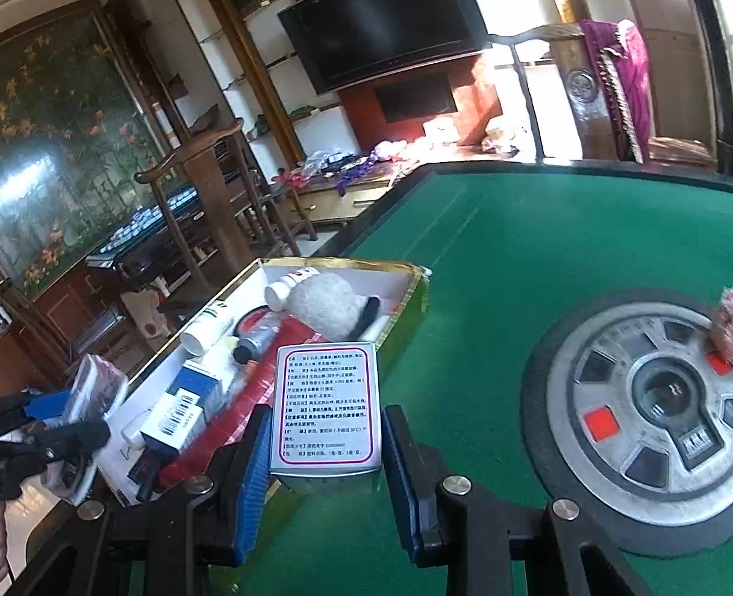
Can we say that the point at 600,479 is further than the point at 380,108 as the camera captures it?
No

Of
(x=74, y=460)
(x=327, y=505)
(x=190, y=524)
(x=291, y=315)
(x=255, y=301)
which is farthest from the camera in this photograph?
(x=255, y=301)

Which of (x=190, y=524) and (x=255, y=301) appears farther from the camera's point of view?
(x=255, y=301)

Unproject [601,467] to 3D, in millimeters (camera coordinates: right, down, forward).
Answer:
(149, 100, 178)

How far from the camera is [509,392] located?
0.253 m

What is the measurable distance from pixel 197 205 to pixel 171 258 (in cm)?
27.0

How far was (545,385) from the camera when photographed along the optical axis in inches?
9.58

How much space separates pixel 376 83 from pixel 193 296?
1.801 metres

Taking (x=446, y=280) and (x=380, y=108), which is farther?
(x=380, y=108)

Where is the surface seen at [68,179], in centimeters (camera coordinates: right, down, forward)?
(-230.0, -99.3, 212.2)

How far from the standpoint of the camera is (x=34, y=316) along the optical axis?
50.43 inches

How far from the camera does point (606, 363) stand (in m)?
0.236

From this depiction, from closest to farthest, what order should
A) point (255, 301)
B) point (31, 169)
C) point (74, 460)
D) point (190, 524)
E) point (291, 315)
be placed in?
point (190, 524), point (74, 460), point (291, 315), point (255, 301), point (31, 169)

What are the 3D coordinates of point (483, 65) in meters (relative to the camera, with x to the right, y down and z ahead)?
(0.701, -1.327, 1.758)

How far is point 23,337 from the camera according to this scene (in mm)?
1756

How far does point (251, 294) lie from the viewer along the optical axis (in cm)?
45.3

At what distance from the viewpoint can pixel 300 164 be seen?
276.2 centimetres

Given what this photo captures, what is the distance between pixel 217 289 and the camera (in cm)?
120.7

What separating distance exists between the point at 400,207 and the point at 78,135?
3029 mm

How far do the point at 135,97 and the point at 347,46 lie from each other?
196.5cm

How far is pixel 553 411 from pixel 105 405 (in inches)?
12.28

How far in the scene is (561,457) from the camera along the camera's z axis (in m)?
0.196

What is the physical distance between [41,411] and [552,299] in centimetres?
43.2
